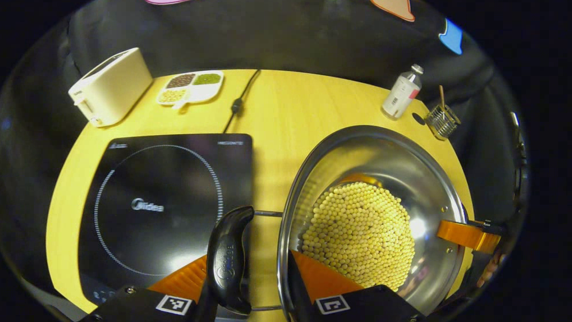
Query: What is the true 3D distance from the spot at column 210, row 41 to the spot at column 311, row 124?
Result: I'd say 0.339 m.
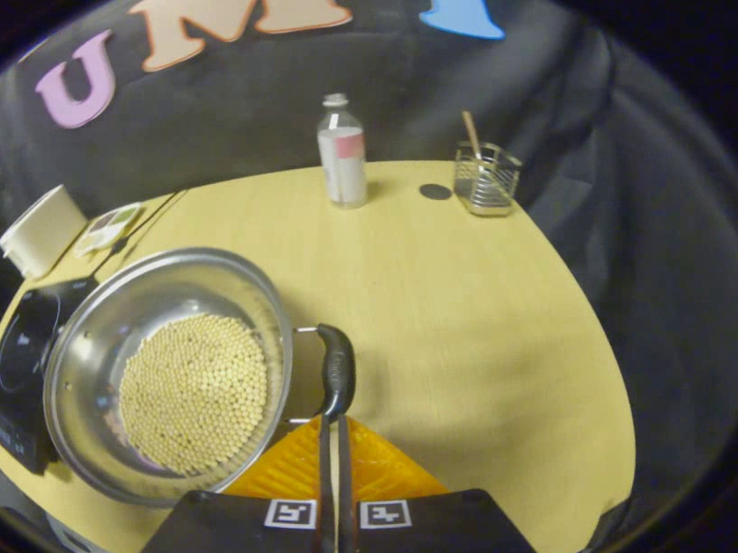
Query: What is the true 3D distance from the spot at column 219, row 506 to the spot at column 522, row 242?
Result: I'd say 0.446 m.
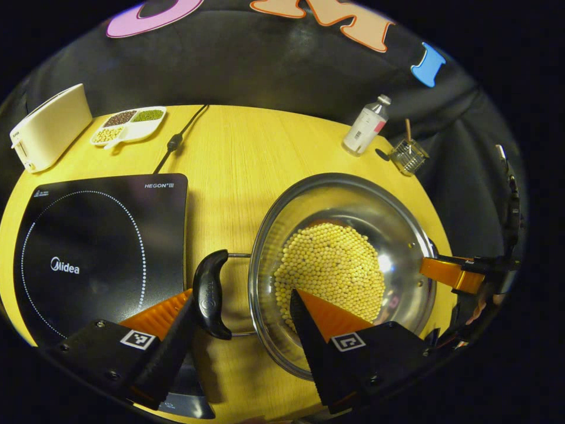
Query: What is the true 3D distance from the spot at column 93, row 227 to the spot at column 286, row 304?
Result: I'd say 0.217 m.
